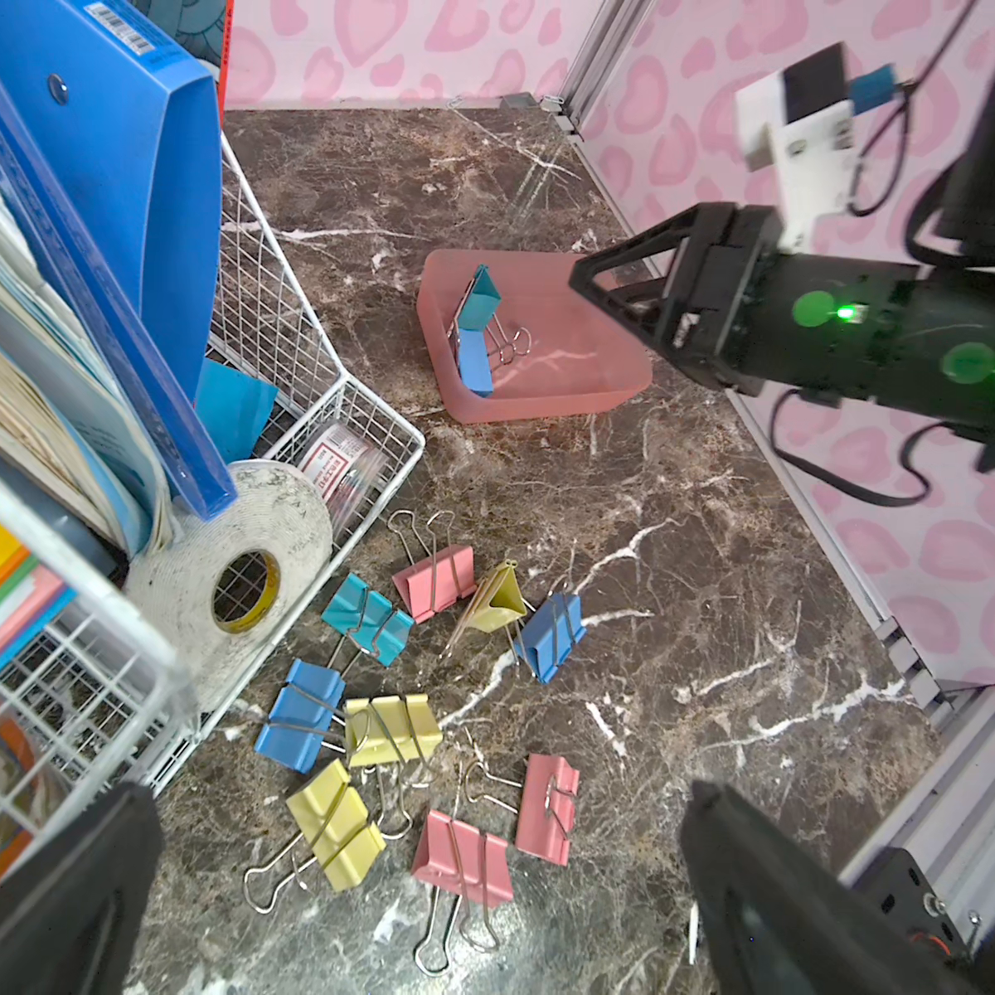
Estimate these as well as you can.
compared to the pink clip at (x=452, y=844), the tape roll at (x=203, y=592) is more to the left in this shot.
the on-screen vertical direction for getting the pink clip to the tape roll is up
